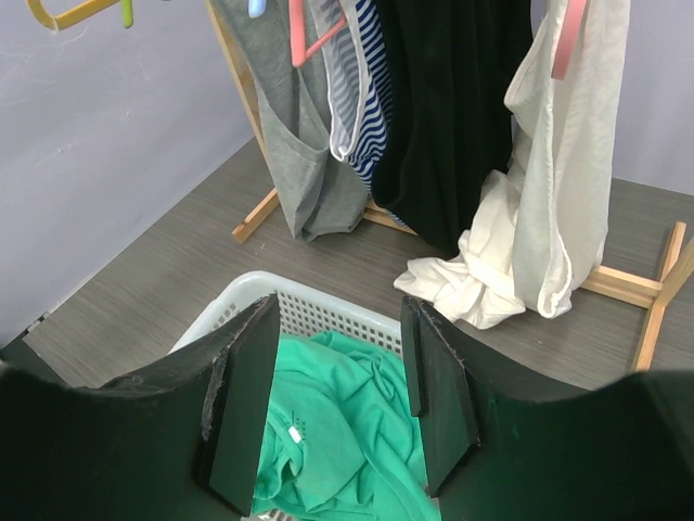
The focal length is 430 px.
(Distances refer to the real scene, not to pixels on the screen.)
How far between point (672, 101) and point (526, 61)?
28.9cm

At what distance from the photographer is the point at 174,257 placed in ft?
2.40

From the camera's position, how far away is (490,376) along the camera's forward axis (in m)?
0.08

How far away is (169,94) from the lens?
0.81m

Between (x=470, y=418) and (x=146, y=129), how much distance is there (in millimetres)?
875

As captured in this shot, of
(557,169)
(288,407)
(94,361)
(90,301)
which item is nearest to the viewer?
(557,169)

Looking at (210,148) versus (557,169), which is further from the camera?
(210,148)

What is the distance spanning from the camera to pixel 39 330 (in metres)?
0.68

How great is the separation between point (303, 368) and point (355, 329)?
75 millimetres

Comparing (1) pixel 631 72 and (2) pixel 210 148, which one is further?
(2) pixel 210 148

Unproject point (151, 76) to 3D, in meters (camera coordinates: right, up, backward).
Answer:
(-0.361, 0.335, -0.770)

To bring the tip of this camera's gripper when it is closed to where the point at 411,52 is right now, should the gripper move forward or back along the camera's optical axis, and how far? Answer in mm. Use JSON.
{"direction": "forward", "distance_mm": 183}

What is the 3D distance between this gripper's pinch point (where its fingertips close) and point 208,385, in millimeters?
76

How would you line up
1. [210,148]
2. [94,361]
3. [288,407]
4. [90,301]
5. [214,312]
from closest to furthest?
[288,407] < [214,312] < [94,361] < [90,301] < [210,148]

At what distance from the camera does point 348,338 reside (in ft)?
1.54

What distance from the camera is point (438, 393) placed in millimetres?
97

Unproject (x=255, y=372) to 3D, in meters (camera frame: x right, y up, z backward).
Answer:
(-0.025, -0.030, -0.114)

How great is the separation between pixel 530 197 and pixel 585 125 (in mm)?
68

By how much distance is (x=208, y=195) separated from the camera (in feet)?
2.70

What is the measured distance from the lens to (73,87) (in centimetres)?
67.6

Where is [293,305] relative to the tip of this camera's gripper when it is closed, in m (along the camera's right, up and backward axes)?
(-0.065, -0.038, -0.370)

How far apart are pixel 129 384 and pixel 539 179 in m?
0.30

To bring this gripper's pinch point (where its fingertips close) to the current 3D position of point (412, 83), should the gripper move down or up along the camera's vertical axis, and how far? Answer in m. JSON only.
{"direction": "up", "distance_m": 0.165}

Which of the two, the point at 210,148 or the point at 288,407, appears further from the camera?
the point at 210,148

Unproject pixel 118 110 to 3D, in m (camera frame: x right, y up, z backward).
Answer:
(-0.407, 0.265, -0.745)

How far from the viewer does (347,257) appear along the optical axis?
65.7 cm

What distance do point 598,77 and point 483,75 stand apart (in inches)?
7.15
